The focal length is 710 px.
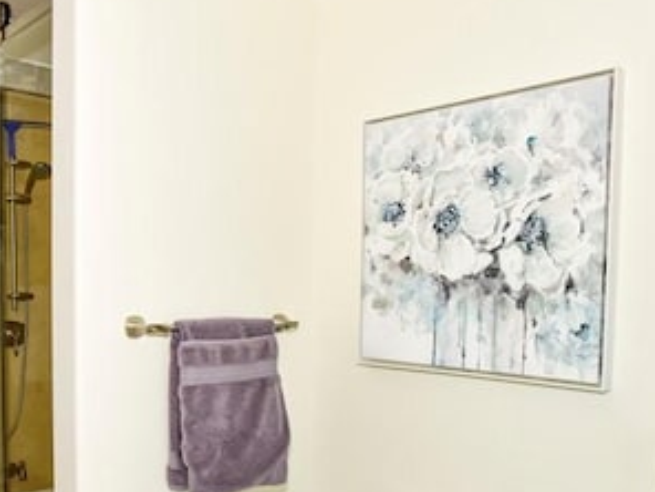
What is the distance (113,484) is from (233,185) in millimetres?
911

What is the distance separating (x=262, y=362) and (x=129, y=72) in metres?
0.88

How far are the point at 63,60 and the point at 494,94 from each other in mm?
1091

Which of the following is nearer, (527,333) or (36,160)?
(527,333)

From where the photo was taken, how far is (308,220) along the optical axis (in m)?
2.34

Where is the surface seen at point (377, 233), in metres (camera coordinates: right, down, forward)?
(0.14, -0.03, 2.14)

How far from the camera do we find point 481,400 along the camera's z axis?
1.91 m

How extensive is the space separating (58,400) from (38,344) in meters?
0.58

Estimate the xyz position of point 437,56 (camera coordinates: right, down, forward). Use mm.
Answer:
(285, -503, 2069)

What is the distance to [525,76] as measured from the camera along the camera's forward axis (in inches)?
74.6

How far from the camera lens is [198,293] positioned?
1.99 metres

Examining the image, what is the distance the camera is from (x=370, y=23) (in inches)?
88.1

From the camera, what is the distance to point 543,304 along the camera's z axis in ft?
5.87

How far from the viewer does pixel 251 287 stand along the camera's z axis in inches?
84.3

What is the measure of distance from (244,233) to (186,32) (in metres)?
0.58

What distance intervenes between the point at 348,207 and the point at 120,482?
1068 mm

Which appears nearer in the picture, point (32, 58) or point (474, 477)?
point (474, 477)

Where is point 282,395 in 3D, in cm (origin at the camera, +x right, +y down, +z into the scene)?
(-14, 46, 215)

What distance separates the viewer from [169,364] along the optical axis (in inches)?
74.5

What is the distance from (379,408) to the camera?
2.13m
